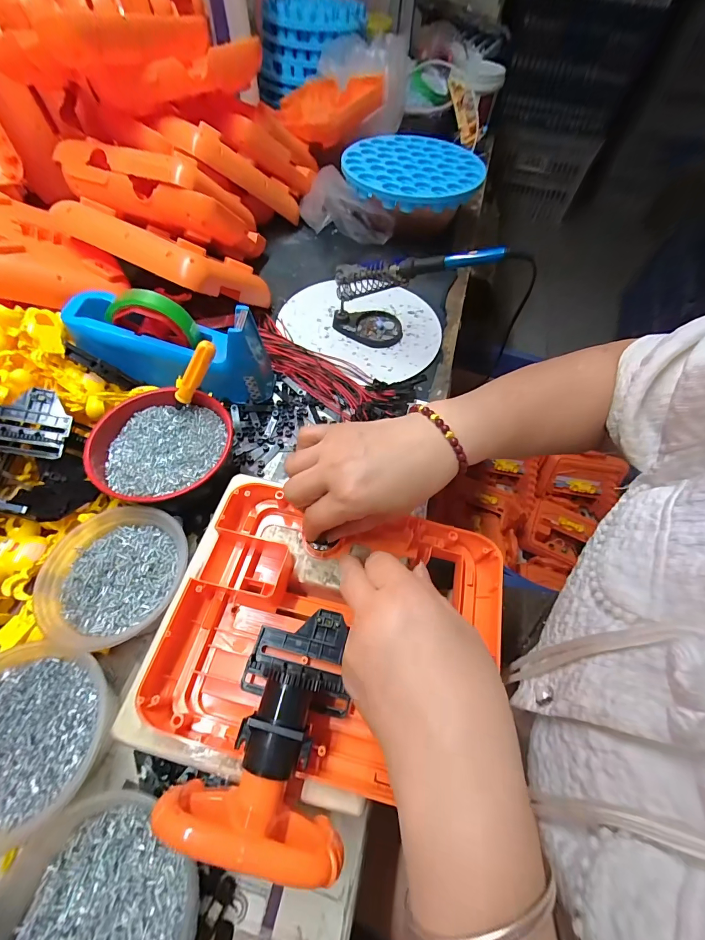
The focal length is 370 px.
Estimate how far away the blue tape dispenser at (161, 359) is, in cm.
40.4
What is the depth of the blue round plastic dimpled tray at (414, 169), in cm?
59.9
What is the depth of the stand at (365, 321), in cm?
49.6
